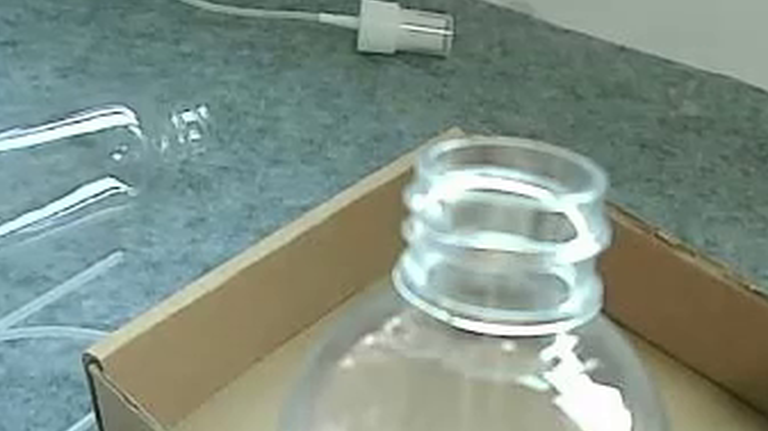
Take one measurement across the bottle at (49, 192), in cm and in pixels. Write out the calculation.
Actual span ≈ 3.6 cm
Endpoints: (33, 126), (59, 228)
Span in the image = √((59 - 33)² + (228 - 126)²) = 105 px
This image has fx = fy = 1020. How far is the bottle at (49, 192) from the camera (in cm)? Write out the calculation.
Distance = focal length × actual span / span in the image = 1020 × 3.6 / 105 = 35.0 cm
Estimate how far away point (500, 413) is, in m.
0.106
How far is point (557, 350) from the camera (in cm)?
10.9
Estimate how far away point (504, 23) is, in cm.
48.7
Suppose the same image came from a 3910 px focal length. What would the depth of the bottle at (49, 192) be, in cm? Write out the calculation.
Distance = focal length × actual span / span in the image = 3910 × 3.6 / 105 = 134.1 cm
